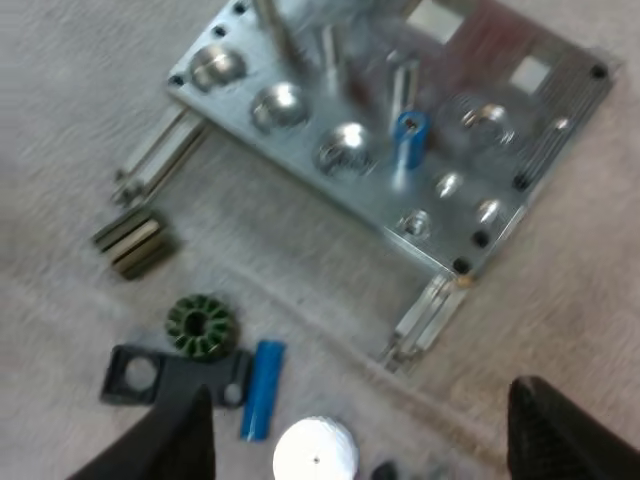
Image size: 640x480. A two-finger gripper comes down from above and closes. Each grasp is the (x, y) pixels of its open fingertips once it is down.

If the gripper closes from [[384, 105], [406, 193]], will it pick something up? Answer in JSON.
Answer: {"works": true}

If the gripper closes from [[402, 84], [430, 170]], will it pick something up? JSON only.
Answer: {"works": false, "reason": "blocked"}

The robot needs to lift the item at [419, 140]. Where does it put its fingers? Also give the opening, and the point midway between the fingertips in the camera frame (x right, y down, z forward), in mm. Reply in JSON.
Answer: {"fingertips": [[375, 141], [441, 151]], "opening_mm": 40, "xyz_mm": [49, -63, 372]}

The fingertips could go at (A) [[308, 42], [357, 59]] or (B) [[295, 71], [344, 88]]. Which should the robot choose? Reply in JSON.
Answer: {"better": "A", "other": "misses"}

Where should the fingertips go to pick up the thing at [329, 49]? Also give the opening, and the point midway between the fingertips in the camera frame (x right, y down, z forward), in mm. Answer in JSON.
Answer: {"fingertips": [[300, 44], [365, 59]], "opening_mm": 44, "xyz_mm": [4, -128, 396]}

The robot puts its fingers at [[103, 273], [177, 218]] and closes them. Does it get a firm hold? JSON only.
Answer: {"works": true}

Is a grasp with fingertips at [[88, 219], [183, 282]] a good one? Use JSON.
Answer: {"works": true}

